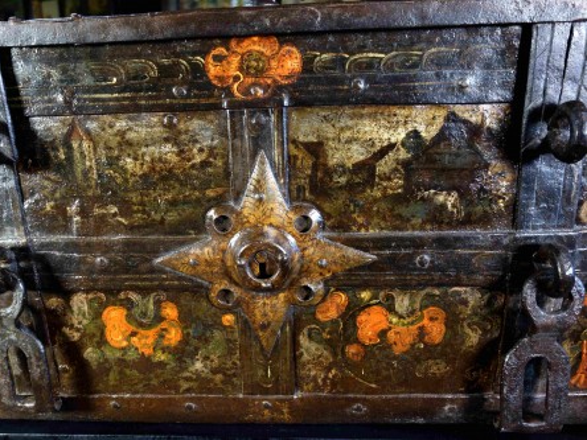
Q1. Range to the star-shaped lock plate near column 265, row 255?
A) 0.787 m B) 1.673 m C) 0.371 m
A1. A)

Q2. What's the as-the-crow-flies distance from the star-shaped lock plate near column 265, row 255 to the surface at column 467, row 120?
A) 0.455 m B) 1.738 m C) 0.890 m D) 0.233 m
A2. D)

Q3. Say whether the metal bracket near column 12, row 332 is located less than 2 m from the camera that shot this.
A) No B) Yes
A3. B)

